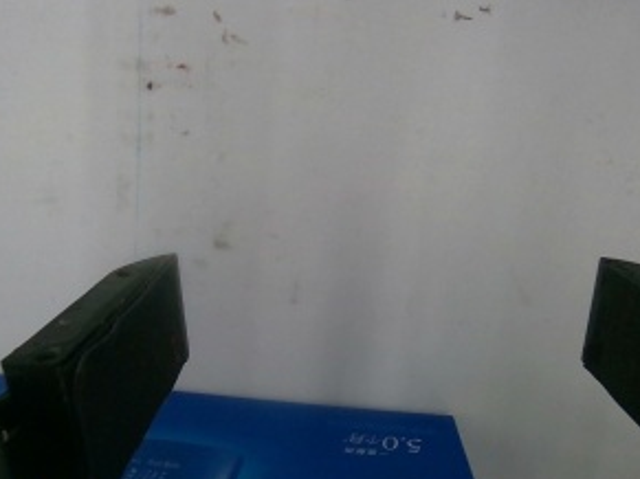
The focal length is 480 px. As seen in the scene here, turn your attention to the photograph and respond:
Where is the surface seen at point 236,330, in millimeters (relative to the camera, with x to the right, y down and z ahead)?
(-40, 44, 230)

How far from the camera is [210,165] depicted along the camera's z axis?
0.713 ft

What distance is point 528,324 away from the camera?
8.58 inches

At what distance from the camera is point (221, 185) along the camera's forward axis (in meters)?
0.22

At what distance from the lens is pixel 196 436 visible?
20.4 centimetres

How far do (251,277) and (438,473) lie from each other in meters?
0.12

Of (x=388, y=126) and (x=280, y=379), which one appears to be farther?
(x=280, y=379)

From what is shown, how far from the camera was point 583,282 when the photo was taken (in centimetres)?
21.3

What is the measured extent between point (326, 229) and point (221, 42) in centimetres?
9.3

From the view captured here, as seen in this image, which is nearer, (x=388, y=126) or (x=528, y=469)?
(x=388, y=126)

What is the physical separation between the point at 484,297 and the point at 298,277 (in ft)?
0.28

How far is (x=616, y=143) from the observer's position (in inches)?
7.94

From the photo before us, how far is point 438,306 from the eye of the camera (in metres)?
0.22

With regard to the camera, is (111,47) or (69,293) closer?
(111,47)

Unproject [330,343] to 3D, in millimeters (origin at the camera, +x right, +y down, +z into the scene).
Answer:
(5, 50, 227)

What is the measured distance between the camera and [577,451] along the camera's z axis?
0.745 feet

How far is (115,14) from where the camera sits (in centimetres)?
20.9

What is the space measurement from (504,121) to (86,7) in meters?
0.19

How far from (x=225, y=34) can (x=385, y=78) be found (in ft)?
0.23

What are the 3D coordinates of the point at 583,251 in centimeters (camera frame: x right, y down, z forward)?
(11.9, 0.6, 21.0)

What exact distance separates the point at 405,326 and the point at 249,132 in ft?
0.37
